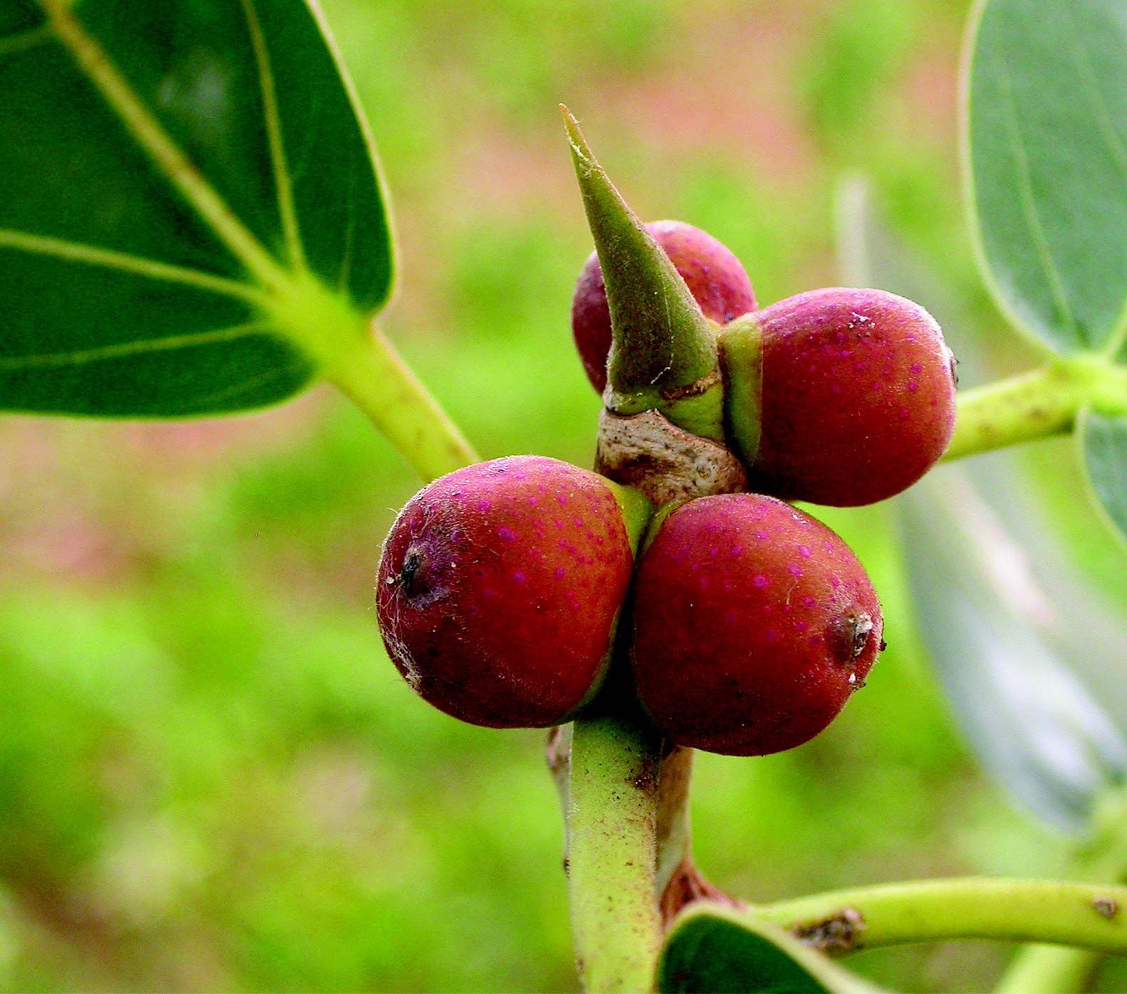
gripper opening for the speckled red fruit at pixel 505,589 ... 1.7 cm
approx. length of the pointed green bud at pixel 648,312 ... 2.2 cm
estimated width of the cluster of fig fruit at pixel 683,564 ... 3.9 cm
